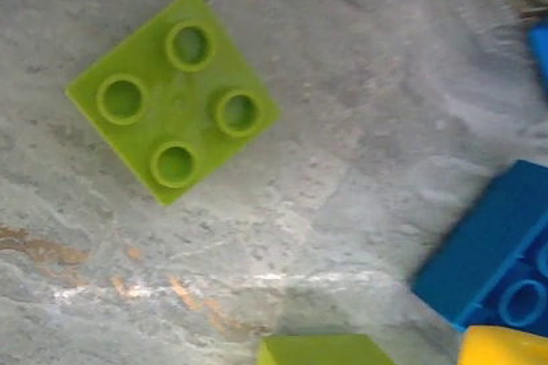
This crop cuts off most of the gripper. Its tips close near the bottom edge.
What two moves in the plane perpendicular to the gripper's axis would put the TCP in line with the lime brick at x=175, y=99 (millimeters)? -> 9 mm left, 39 mm up
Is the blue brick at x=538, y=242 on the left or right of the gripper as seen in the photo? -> right
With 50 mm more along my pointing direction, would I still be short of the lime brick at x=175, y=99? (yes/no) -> no
